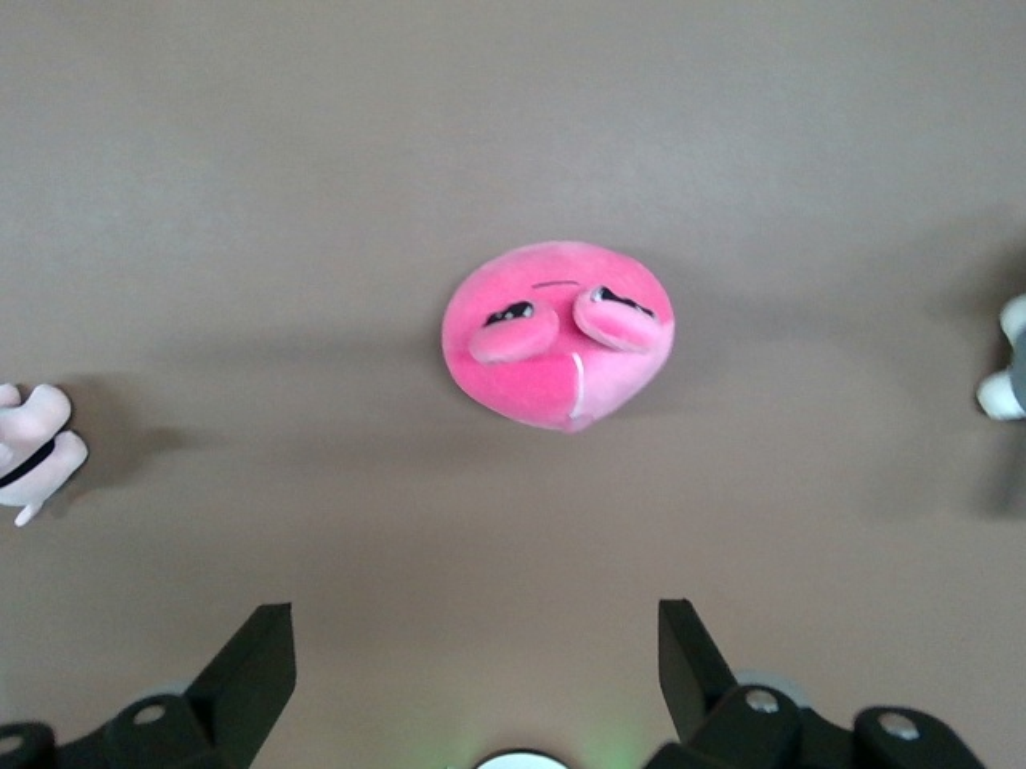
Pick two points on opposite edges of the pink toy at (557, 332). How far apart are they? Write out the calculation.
Physical span ≈ 15.2 cm
Endpoints: (527, 424), (587, 243)
Span in the image = √((587 − 527)² + (424 − 243)²) = 191 px
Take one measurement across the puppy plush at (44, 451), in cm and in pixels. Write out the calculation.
Physical span ≈ 11.9 cm
Endpoints: (44, 385), (44, 502)
Span in the image = 502 − 385 = 117 px
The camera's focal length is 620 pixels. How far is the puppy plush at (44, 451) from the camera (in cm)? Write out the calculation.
Distance = focal length × physical span ÷ span in the image = 620 × 11.9 ÷ 117 = 63.1 cm
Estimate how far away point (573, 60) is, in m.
0.536
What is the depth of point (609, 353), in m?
0.434
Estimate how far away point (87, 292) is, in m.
0.610
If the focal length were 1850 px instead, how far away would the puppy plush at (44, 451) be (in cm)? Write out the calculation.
Distance = focal length × physical span ÷ span in the image = 1850 × 11.9 ÷ 117 = 188.2 cm
